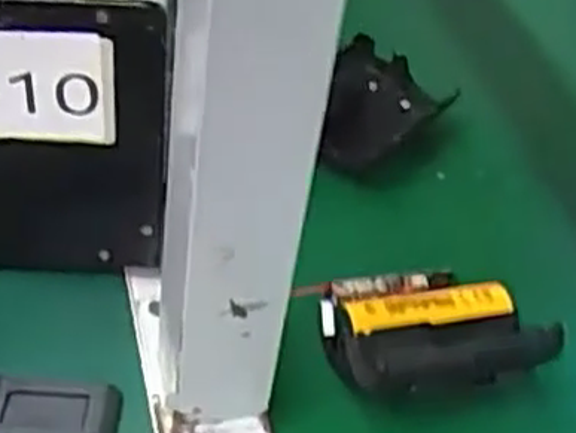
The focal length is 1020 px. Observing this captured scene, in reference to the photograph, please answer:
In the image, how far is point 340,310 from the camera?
1.437 feet

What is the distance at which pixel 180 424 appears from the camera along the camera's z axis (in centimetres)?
40.3

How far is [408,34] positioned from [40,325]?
321mm

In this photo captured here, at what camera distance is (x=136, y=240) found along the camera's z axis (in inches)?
17.17

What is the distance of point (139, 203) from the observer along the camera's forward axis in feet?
1.375

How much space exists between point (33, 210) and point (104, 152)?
47 mm

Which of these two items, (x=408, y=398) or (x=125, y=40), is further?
(x=408, y=398)

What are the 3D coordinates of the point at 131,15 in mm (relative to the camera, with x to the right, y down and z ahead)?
(-55, -71, 354)

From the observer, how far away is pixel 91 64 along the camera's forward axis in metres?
0.366

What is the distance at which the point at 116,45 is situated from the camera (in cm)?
36.2

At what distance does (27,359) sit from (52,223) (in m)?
0.057

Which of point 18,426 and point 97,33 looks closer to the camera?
point 97,33

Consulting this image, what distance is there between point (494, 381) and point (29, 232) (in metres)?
0.199

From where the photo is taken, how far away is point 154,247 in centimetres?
44.5

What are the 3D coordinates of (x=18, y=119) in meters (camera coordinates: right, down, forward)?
(-0.103, -0.037, 0.383)

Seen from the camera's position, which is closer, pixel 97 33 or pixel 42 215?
pixel 97 33

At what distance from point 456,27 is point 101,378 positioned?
343mm

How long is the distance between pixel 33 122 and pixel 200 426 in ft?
0.441

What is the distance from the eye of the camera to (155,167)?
40.4cm

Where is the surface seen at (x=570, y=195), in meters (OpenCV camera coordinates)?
(0.186, -0.015, 0.707)

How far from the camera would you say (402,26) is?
0.636 metres
